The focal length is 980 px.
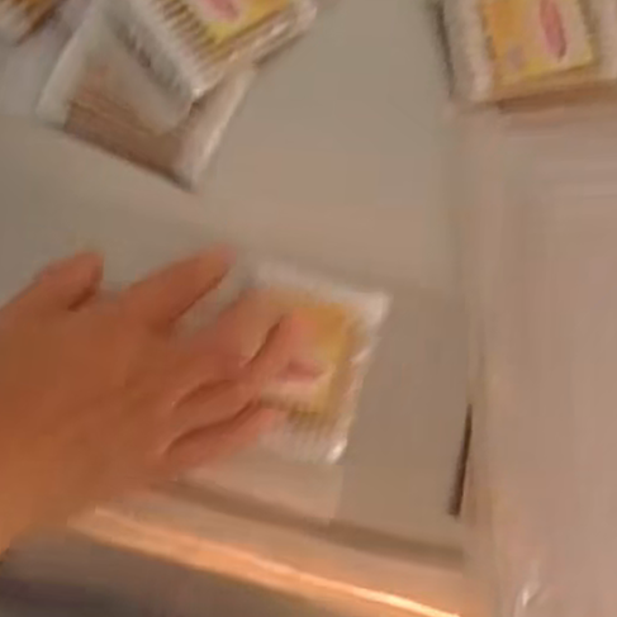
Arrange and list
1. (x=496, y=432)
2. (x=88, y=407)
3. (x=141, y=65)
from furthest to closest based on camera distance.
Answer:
1. (x=496, y=432)
2. (x=141, y=65)
3. (x=88, y=407)

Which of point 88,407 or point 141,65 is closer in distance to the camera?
point 88,407

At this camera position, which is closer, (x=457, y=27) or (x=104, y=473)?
(x=104, y=473)

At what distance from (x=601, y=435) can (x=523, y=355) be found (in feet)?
0.155

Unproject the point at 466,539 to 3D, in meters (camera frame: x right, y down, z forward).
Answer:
(0.067, 0.098, 0.425)

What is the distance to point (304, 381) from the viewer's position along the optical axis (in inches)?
15.69

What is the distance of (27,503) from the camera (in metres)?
0.331

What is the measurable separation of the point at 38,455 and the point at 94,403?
27mm

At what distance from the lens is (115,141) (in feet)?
1.310

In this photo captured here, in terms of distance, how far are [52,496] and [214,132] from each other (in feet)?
0.529

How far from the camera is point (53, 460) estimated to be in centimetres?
33.6

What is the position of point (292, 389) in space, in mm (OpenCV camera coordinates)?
(-7, 33, 397)

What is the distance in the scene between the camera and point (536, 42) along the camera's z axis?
42.8cm

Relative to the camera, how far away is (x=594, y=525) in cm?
42.8

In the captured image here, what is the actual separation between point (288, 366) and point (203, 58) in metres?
0.129

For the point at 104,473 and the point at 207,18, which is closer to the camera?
the point at 104,473

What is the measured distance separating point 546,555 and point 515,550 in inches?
0.53

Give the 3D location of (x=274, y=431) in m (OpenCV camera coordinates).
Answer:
(-0.014, 0.049, 0.397)

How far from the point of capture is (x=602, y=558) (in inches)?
16.91

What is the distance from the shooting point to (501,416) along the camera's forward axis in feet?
1.395

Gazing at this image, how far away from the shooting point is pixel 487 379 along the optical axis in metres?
0.426

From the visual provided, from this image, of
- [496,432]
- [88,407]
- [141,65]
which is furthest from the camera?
[496,432]

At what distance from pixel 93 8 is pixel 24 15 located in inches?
1.13
